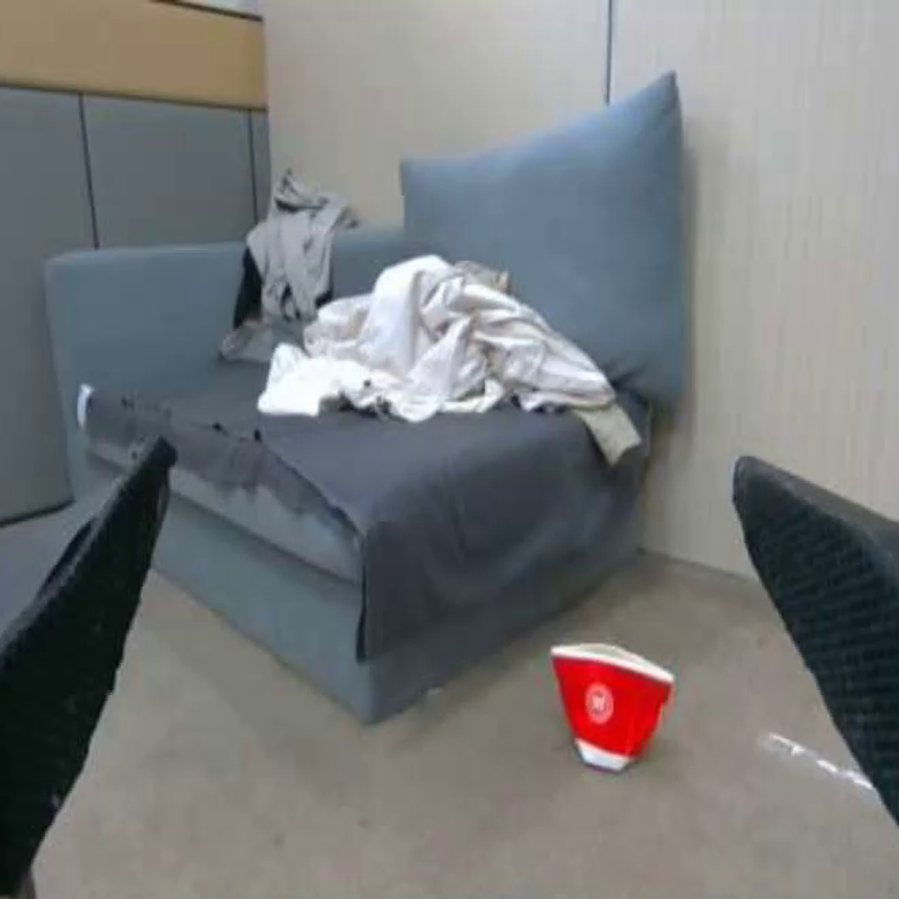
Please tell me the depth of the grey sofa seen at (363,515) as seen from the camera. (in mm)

835 millimetres

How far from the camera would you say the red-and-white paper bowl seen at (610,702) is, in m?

0.833 metres

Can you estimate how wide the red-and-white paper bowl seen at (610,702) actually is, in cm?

13.9 centimetres

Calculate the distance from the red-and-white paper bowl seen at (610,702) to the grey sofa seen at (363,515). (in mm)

357 millimetres

